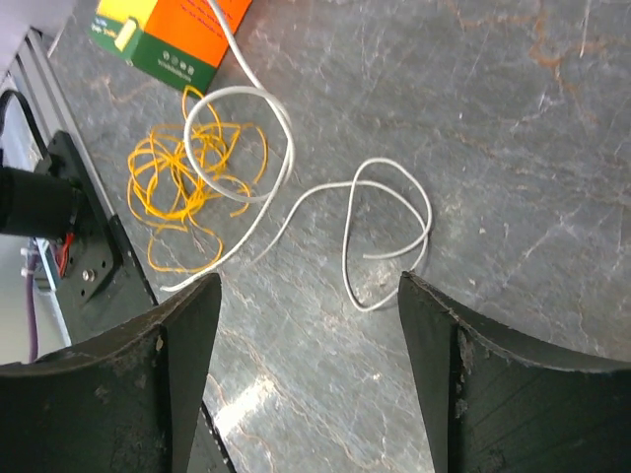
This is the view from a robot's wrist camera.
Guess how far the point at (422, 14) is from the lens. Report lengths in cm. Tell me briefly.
Depth: 22.2 centimeters.
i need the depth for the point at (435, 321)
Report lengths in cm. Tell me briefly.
10.7 centimeters from the camera.
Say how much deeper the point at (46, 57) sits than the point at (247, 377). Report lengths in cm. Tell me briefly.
Estimated 22.5 centimeters.
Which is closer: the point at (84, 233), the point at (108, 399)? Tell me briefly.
The point at (108, 399) is closest.
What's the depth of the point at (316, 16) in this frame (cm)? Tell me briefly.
Maybe 26.3 centimeters.
